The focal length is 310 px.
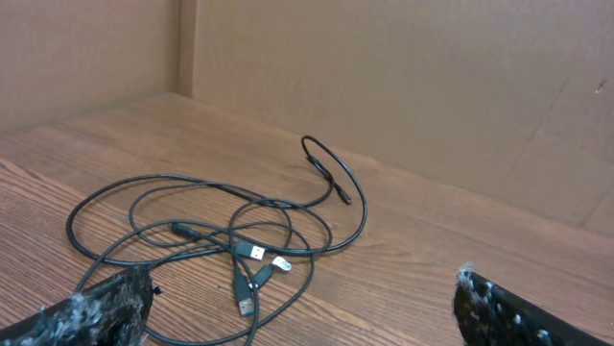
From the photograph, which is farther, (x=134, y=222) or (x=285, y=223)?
(x=285, y=223)

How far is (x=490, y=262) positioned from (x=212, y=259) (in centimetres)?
35.4

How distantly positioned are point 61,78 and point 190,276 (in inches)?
17.27

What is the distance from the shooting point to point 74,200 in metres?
0.353

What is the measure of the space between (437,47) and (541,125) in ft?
0.704

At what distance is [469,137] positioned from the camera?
0.555 m

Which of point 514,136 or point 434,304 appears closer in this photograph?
point 434,304

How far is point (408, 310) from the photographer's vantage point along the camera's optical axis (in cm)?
31.5

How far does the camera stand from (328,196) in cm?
47.2

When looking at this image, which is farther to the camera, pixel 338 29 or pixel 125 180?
pixel 338 29

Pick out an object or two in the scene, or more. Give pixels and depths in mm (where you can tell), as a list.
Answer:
- cables (207, 231)
- brown cardboard wall (403, 86): 558 mm

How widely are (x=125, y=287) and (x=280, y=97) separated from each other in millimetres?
596

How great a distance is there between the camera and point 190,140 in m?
0.538

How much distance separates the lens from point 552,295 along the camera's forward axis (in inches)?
14.90

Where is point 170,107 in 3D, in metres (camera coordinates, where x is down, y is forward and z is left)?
(-0.140, 0.652, 0.289)

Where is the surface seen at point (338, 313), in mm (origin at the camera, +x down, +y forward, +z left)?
(133, 295, -29)

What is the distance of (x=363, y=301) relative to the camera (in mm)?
314

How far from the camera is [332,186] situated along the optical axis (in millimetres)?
488
